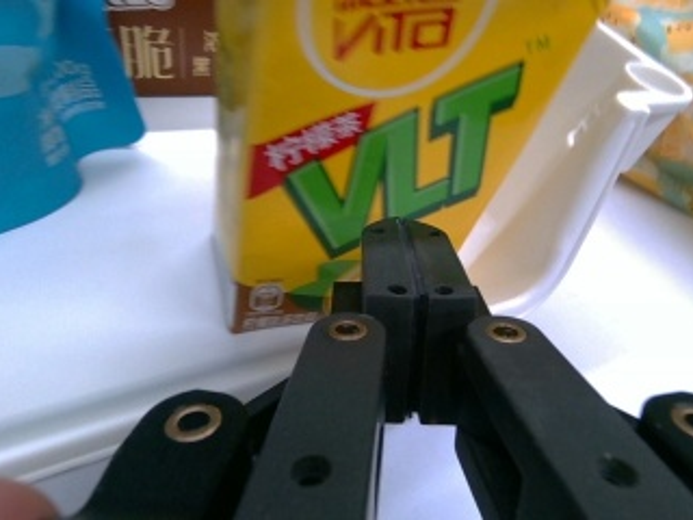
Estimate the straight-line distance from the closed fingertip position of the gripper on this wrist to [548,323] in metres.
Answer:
0.082

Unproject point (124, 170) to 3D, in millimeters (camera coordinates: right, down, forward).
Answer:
(-78, -32, 170)

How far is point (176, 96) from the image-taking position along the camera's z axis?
0.657 feet

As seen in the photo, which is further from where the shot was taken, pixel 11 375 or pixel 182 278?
pixel 182 278

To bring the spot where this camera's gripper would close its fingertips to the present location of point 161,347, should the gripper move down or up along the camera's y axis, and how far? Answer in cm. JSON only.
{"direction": "down", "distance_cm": 2.2}

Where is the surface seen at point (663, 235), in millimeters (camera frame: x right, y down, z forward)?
(152, -12, 216)

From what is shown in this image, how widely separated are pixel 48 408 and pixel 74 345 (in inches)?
0.67

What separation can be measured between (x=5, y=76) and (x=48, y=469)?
0.295ft

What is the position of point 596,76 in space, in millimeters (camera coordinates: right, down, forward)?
(77, -56, 140)

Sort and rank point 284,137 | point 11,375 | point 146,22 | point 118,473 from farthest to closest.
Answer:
point 146,22 > point 11,375 > point 284,137 > point 118,473

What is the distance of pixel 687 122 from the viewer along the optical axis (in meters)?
0.186

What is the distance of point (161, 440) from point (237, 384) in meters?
0.069

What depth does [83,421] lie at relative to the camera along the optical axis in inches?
4.50

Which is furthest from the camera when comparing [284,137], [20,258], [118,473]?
[20,258]

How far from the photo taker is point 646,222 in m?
0.220

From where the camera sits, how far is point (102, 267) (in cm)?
14.3

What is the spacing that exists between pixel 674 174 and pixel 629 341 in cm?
10.4

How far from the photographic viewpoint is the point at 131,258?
0.147 metres

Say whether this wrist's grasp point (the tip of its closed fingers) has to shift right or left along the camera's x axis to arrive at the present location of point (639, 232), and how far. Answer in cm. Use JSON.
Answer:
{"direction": "right", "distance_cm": 12.3}

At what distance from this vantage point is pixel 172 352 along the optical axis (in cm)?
13.0

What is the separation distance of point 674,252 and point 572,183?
0.129 meters

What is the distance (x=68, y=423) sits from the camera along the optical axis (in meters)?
0.114

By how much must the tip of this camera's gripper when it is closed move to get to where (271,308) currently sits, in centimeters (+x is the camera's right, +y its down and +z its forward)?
(-3.5, 1.1, 1.8)

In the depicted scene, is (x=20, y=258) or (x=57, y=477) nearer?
(x=57, y=477)

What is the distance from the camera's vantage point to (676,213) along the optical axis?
23.1 cm

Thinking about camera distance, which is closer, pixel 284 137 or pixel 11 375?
pixel 284 137

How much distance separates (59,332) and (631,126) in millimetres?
153
